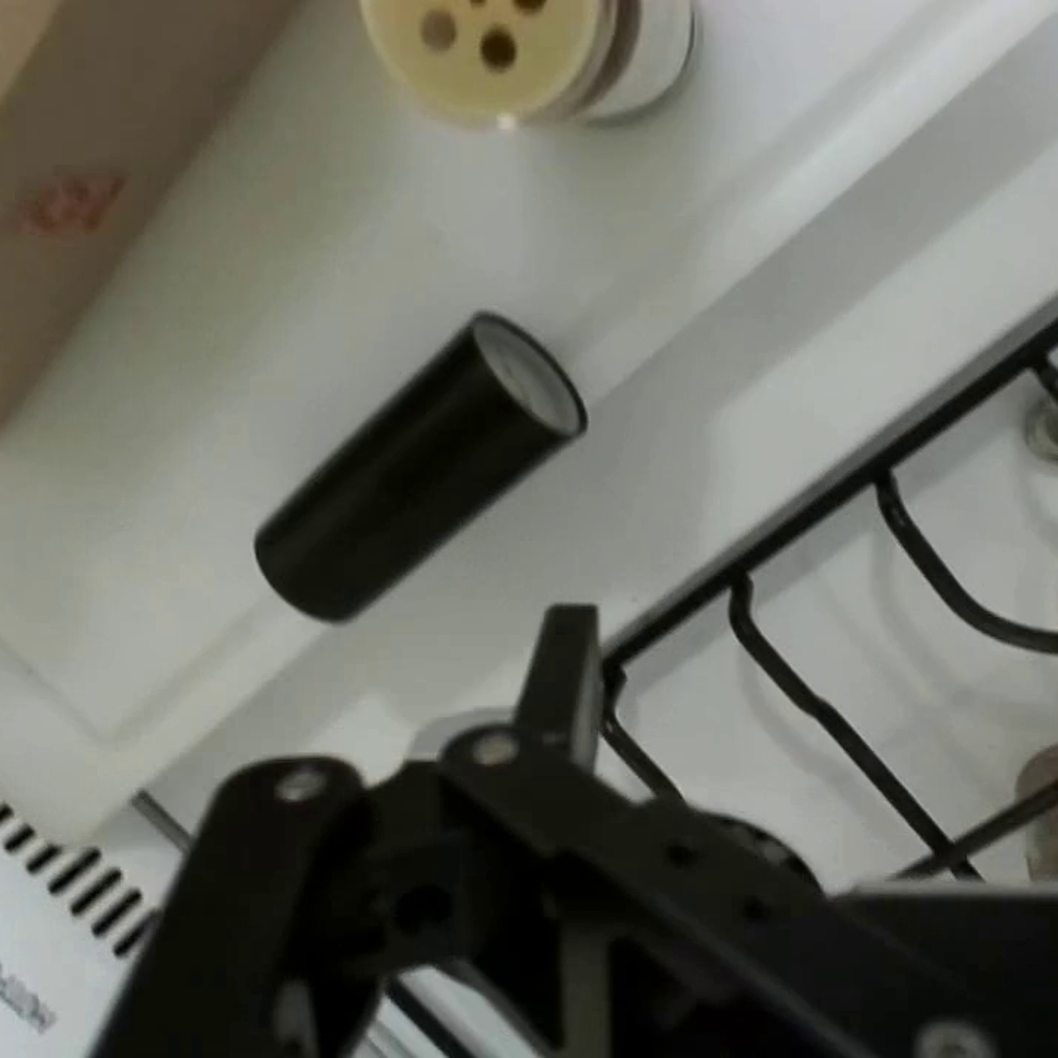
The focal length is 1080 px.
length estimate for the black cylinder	0.098 m.
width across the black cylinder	0.037 m.
